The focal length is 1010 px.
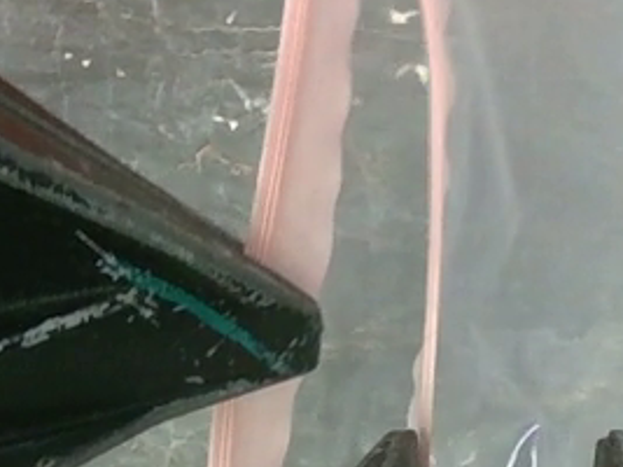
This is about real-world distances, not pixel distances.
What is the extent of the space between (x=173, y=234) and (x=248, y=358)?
27 mm

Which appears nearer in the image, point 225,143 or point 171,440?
point 171,440

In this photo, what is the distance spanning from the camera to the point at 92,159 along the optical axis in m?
0.144

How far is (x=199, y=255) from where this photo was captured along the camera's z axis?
0.148 meters

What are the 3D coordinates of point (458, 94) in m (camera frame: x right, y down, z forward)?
(0.056, -0.052, 0.384)

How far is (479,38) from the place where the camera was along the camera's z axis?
1.279 ft

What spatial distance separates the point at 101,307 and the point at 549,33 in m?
0.283

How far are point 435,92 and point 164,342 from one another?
0.252 m

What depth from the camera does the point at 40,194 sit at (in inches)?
5.07

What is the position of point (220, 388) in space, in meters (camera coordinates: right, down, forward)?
(-0.014, 0.025, 0.163)

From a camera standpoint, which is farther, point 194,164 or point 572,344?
point 194,164

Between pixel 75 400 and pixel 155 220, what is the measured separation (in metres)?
0.030

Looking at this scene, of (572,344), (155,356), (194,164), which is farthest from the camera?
(194,164)

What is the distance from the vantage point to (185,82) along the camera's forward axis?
40.0 centimetres

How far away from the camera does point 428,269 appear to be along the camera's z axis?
36.4cm

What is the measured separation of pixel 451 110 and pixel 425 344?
0.295 feet

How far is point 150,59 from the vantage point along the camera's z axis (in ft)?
1.328

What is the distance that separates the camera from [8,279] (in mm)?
137

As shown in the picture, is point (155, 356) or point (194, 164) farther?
point (194, 164)

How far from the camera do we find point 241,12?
406 mm

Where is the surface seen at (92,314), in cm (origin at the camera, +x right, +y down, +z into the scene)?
(-2.9, 1.1, 14.6)

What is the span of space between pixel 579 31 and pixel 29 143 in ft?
0.975

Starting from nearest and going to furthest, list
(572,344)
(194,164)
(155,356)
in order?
(155,356) < (572,344) < (194,164)
